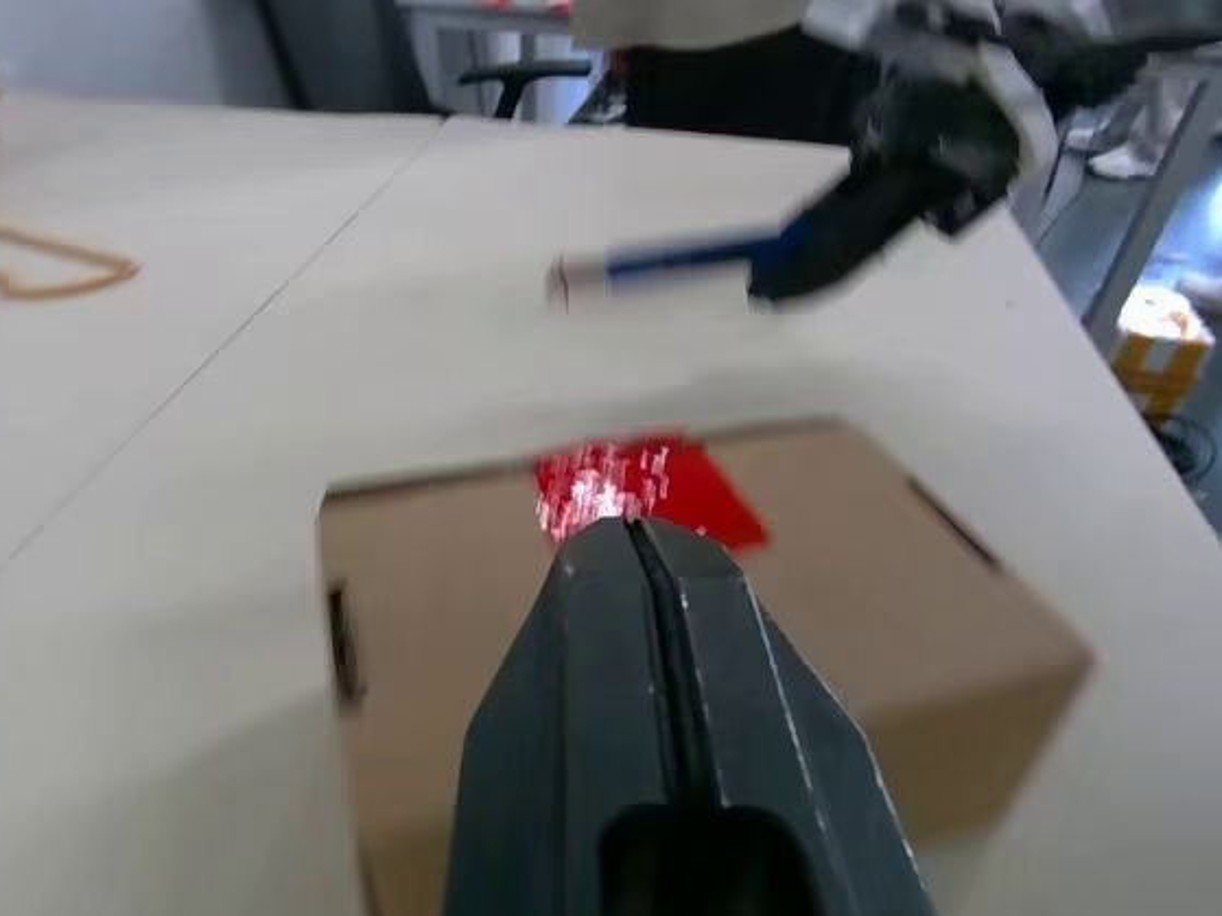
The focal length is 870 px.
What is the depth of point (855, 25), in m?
0.31
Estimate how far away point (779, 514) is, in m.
0.21
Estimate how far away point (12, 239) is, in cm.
51.8
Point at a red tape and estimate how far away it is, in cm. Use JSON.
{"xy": [624, 486], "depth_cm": 22.1}
